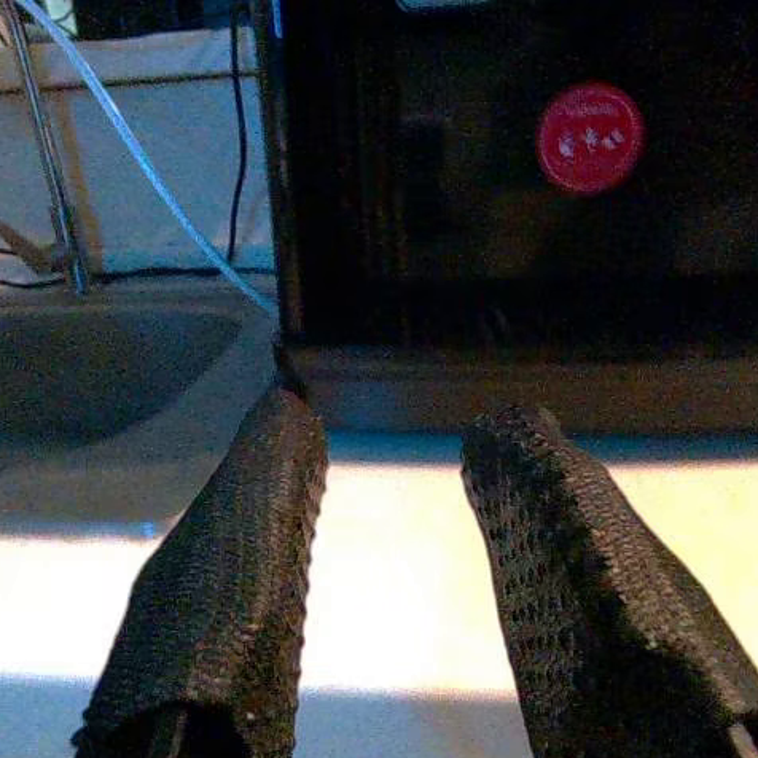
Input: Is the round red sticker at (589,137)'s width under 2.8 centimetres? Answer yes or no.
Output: No
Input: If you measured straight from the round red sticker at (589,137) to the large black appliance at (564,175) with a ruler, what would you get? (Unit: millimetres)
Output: 20 millimetres
